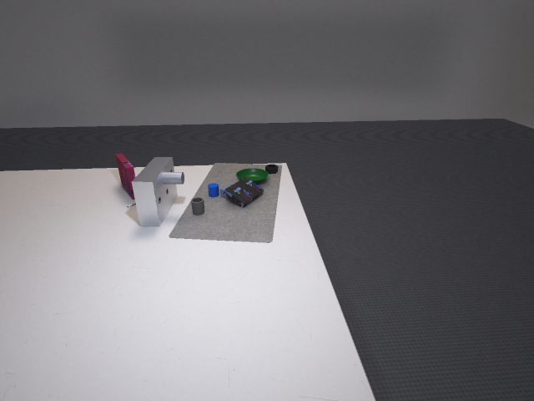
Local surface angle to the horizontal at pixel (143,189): 90°
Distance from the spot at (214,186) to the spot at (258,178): 180 mm
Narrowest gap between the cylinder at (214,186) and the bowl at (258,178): 82 mm
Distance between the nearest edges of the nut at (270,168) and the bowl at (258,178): 30 mm
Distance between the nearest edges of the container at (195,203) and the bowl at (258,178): 181 mm
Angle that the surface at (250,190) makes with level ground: 24°
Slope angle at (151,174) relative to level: 1°
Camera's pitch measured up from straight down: 63°
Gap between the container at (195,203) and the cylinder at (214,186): 78 mm
